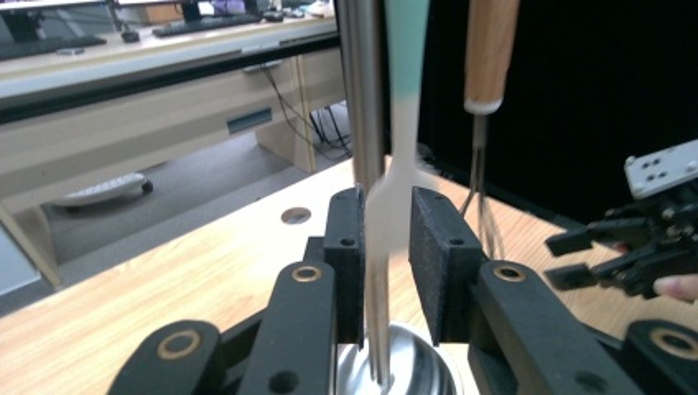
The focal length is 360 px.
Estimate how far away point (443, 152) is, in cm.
137.5
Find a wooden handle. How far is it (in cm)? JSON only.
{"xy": [483, 55], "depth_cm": 14.0}
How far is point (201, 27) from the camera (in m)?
1.43
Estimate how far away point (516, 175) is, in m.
1.24
